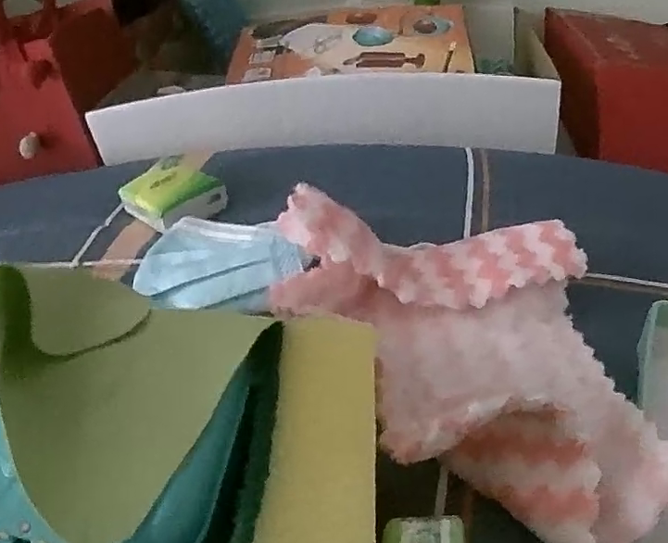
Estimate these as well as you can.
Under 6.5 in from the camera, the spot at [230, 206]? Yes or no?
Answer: No
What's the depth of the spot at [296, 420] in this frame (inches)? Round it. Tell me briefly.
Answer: I'd estimate 5 in.
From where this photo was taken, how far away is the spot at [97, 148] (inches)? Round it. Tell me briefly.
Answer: Roughly 20 in from the viewpoint.
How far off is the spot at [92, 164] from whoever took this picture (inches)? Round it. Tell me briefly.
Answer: Roughly 21 in from the viewpoint.
